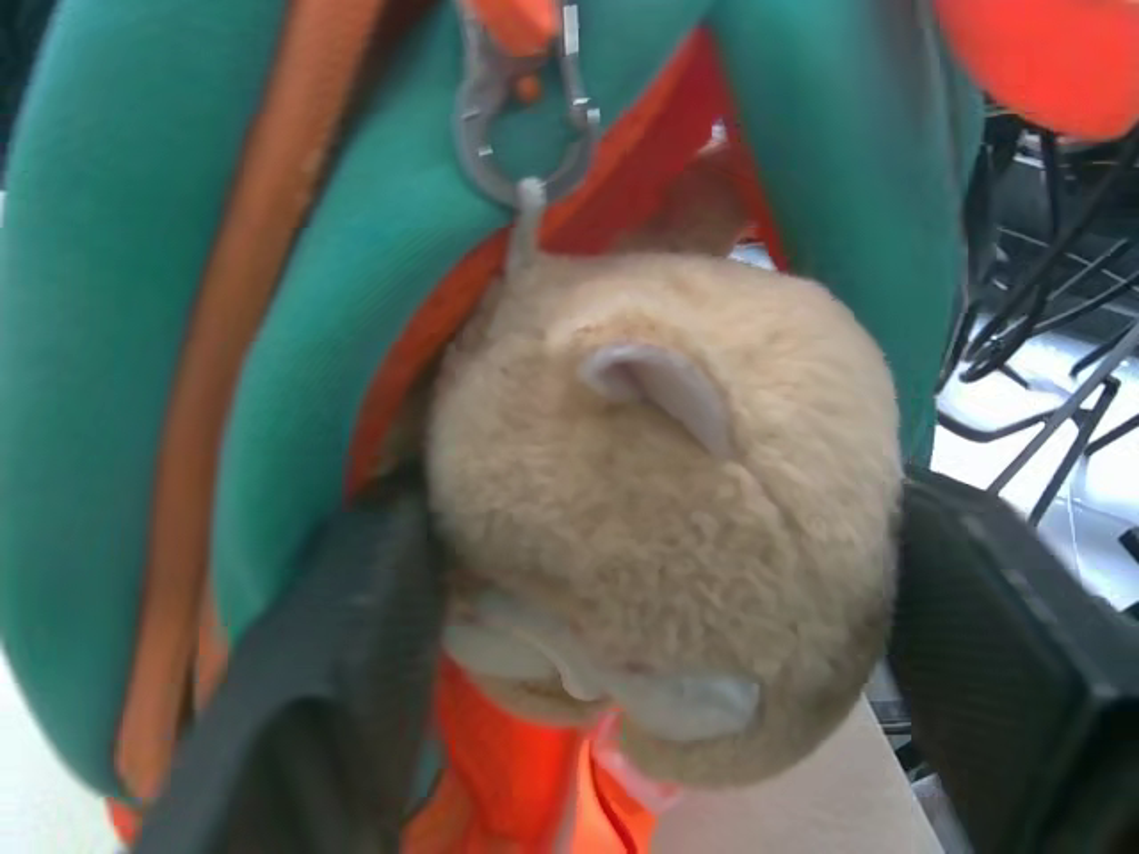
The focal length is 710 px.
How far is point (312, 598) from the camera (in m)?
0.07
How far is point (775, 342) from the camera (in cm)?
7.4
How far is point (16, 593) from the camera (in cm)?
7.9
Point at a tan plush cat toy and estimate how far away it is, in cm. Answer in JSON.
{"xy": [666, 467], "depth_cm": 7.1}
